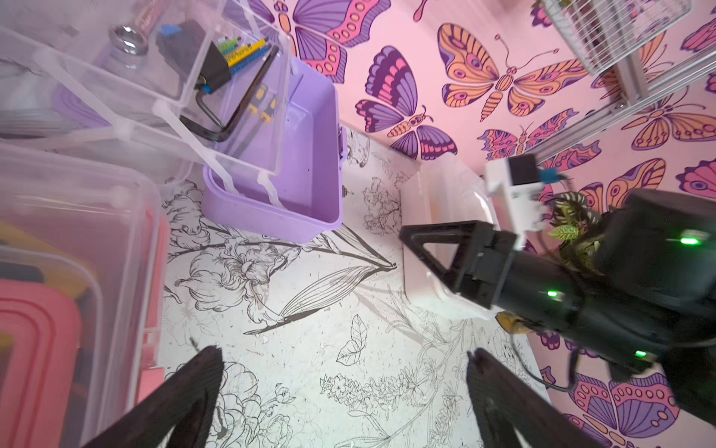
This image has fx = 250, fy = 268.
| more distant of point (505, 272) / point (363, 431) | point (363, 431) |
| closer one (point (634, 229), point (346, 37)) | point (634, 229) |
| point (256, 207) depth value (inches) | 9.6 |
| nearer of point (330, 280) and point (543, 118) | point (330, 280) |
